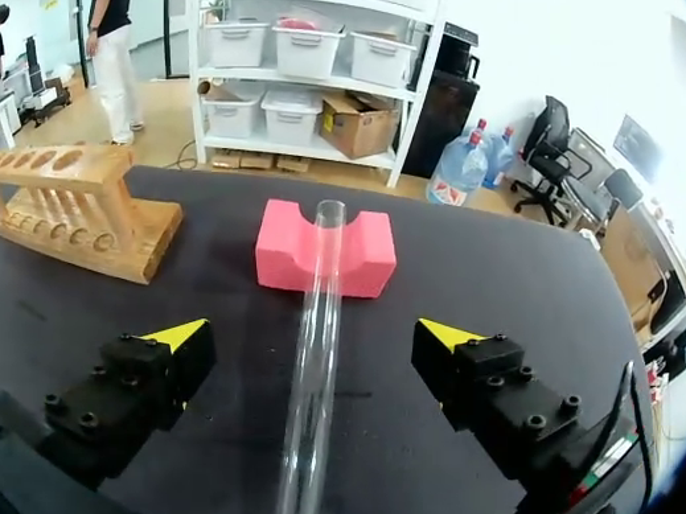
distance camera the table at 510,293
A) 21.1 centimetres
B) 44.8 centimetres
A) 21.1 centimetres
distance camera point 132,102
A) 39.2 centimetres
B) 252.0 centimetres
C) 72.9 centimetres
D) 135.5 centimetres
D) 135.5 centimetres
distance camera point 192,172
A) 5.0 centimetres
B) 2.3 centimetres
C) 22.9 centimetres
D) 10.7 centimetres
C) 22.9 centimetres
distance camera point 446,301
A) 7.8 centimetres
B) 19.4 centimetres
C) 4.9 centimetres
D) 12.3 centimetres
B) 19.4 centimetres
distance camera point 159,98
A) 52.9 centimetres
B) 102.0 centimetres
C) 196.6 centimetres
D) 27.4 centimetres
C) 196.6 centimetres
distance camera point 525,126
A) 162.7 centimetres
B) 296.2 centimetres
A) 162.7 centimetres
